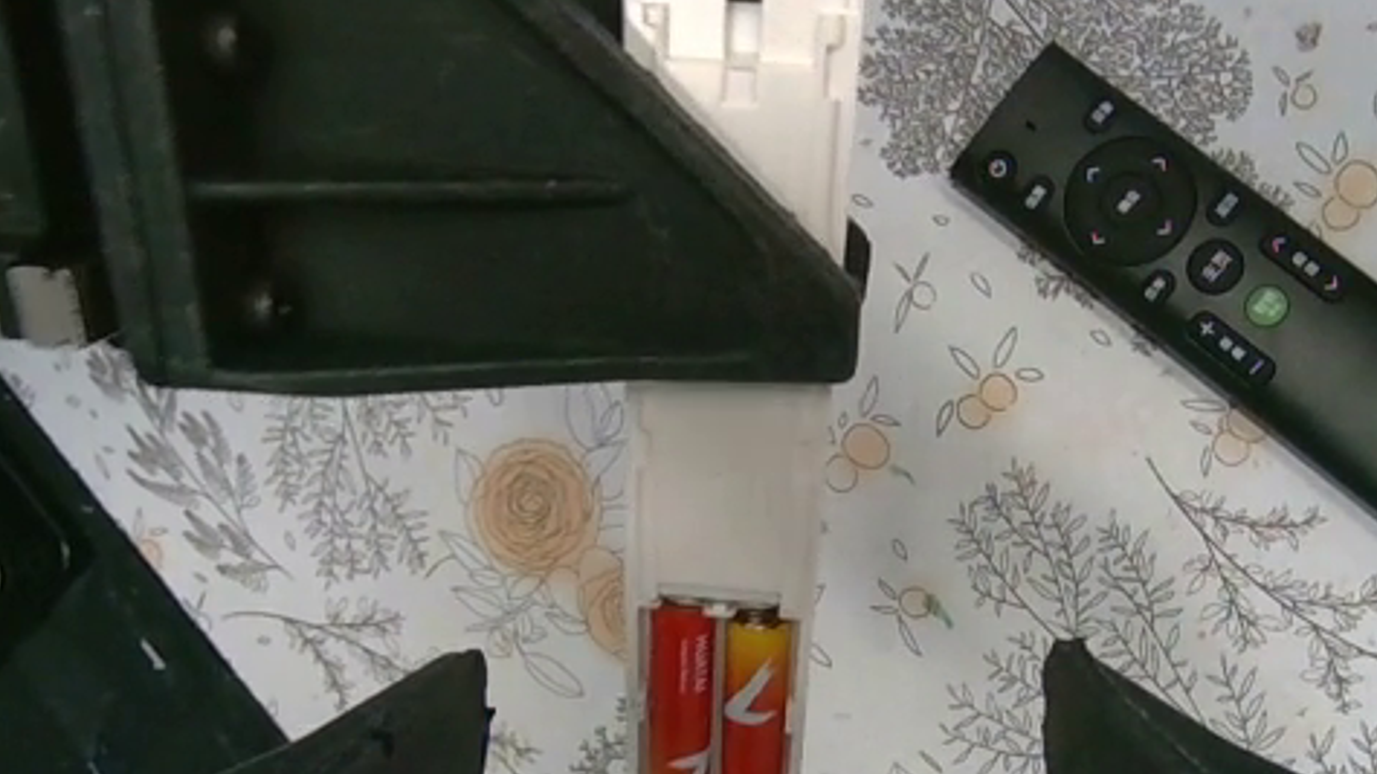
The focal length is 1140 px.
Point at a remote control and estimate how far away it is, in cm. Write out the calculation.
Location: (1233, 288)
Endpoints: (1210, 382), (1318, 238)
Span in the image = √((1318 − 1210)² + (382 − 238)²) = 180 px
True span ≈ 3.9 cm
Distance = focal length × true span ÷ span in the image = 1140 × 3.9 ÷ 180 = 24.7 cm
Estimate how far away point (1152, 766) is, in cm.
10.7
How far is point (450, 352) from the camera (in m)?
0.143
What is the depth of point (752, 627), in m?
0.172
